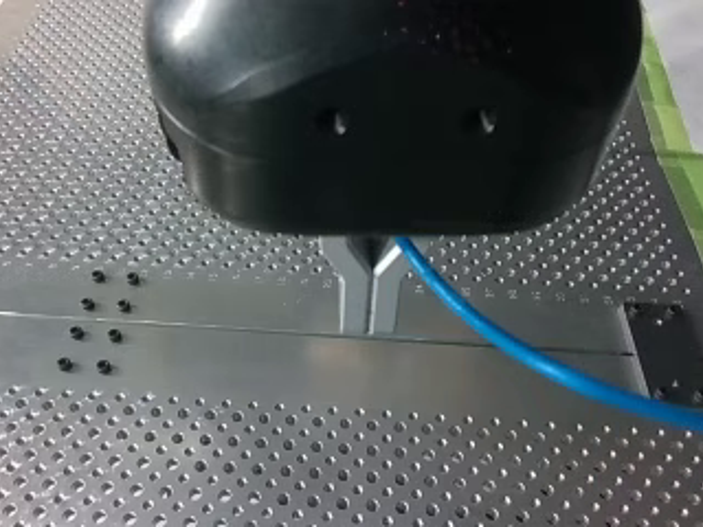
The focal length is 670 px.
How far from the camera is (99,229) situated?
0.61 meters

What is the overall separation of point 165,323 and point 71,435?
114 mm

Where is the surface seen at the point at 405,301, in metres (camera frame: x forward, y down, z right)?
(0.568, 0.033, 0.046)

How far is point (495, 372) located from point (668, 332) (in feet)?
0.50

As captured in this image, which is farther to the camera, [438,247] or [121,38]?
[121,38]

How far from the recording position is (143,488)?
0.44m

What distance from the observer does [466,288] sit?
0.58m

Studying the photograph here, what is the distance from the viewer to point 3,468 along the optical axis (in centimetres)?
44.7

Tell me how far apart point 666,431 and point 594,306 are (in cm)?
11.9

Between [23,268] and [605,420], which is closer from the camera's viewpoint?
[605,420]

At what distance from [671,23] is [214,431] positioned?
0.81 m

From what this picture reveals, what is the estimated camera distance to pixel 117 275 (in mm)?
570

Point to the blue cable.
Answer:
(550, 367)

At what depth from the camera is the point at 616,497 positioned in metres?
0.46

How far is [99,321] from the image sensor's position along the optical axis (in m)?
0.54

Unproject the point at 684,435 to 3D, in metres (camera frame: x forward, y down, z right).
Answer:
(0.499, 0.126, 0.243)

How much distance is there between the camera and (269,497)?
445 millimetres

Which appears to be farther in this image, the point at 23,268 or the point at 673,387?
the point at 23,268
